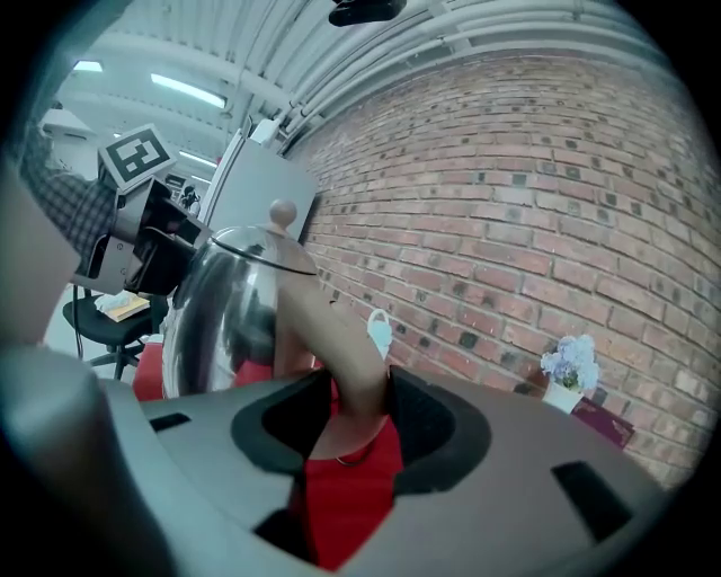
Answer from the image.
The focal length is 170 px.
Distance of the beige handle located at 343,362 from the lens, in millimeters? About 81 mm.
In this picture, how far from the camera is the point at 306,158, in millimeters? About 1434 mm.
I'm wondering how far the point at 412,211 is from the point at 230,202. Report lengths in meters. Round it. About 0.82 m.
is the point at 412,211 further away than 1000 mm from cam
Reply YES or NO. NO.
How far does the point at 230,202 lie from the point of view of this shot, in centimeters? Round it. About 65 cm.
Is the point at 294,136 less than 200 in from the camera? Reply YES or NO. YES.
